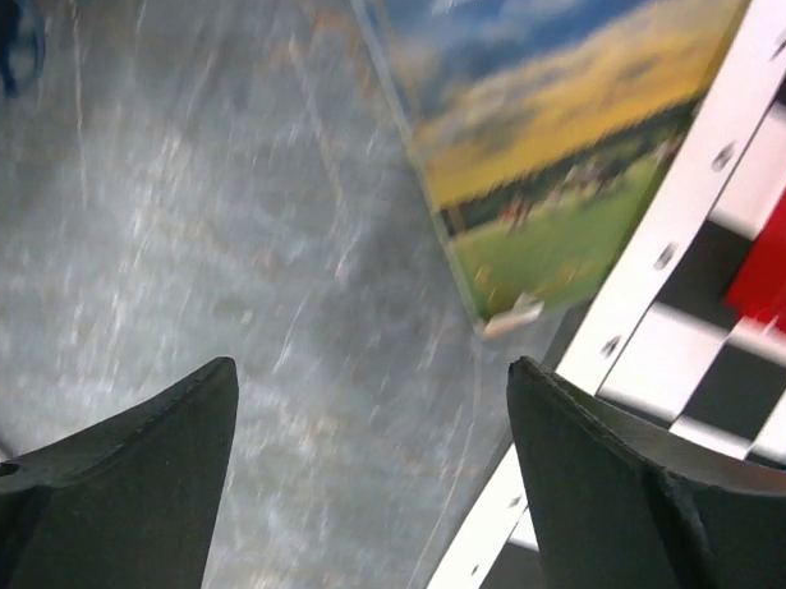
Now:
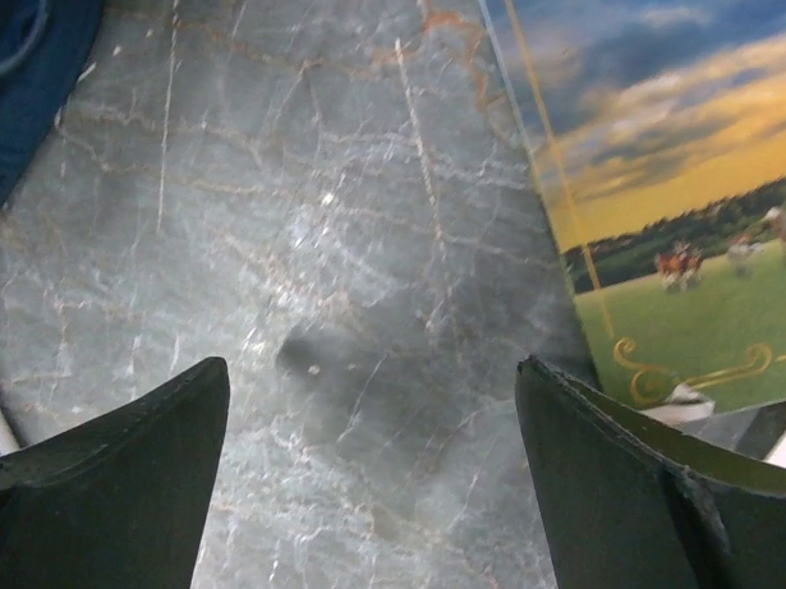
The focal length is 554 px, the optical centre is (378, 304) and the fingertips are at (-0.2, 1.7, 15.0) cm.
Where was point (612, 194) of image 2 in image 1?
[468, 165]
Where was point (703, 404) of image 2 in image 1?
[537, 304]
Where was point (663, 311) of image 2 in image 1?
[507, 245]
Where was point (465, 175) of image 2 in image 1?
[356, 154]
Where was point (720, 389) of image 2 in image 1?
[546, 293]
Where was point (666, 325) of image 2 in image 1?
[509, 255]
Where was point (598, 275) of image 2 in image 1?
[465, 224]
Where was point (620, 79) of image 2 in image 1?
[468, 79]
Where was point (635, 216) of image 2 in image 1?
[484, 181]
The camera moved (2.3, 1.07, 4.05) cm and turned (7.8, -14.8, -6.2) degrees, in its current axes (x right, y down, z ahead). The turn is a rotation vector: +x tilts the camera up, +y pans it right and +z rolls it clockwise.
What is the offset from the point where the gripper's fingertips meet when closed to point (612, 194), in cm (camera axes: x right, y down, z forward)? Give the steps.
Same point in image 1: (468, 165)
Lens distortion: small
Without the rotation = (468, 165) rotated by (-7.8, 14.8, 6.2) degrees = (632, 254)
Parallax in y = 254 - 194 = 60 px
Pixels from centre = 254 - 304 = -50 px
Depth = (focal length * move down - pixels from centre * move ahead) / parallax = (554 * 1.07 - (-50) * 4.05) / 60 = (592.78 - (-202.5)) / 60 = 795.28 / 60 = 13.3 cm
Right of the camera = (x - centre x) * depth / focal length = (612 - 378) * 13.3 / 554 = 5.6 cm
Down from the camera = (y - centre y) * depth / focal length = (194 - 304) * 13.3 / 554 = -2.6 cm
From the fingertips = (right, down, depth) - fingertips = (5.6, -2.6, 13.3) - (-0.2, 1.7, 15.0) = (5.8, -4.3, -1.7) cm
Between the fingers? no
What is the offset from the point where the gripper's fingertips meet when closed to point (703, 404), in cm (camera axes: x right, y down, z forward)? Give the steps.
Same point in image 1: (537, 304)
Lens distortion: small, but the point shifts too little to triangulate reliably
Depth ≈ 13.4 cm
Right of the camera = (x - centre x) * depth / focal length = (703 - 378) * 13.4 / 554 = 7.9 cm
Down from the camera = (y - centre y) * depth / focal length = (404 - 304) * 13.4 / 554 = 2.4 cm
From the fingertips = (right, down, depth) - fingertips = (7.9, 2.4, 13.4) - (-0.2, 1.7, 15.0) = (8.1, 0.7, -1.6) cm
Between the fingers? no
